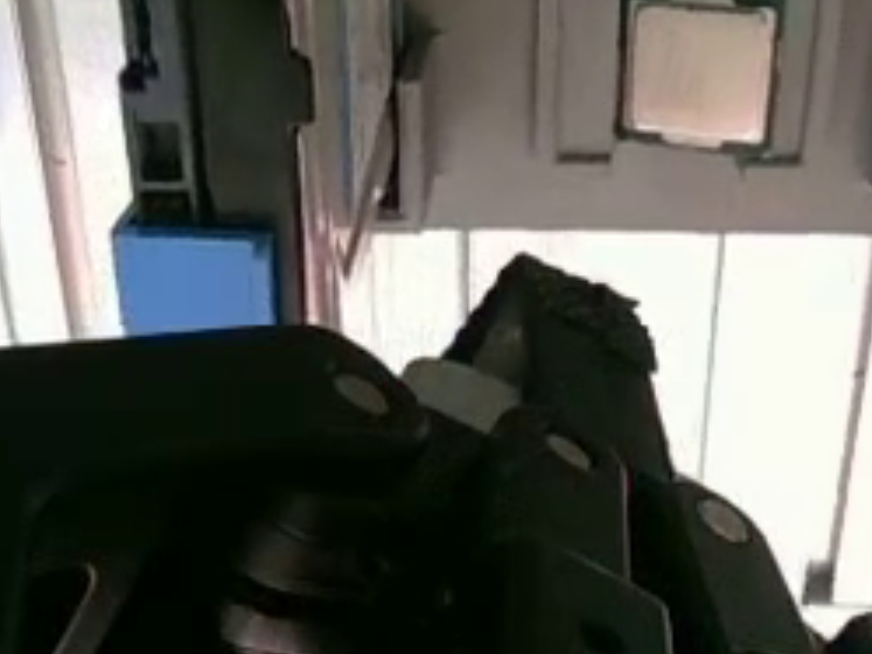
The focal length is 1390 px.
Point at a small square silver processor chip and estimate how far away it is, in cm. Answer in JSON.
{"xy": [702, 50], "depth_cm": 30.3}
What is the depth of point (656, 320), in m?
0.356
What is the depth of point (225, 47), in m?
0.168
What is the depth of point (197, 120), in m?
0.173
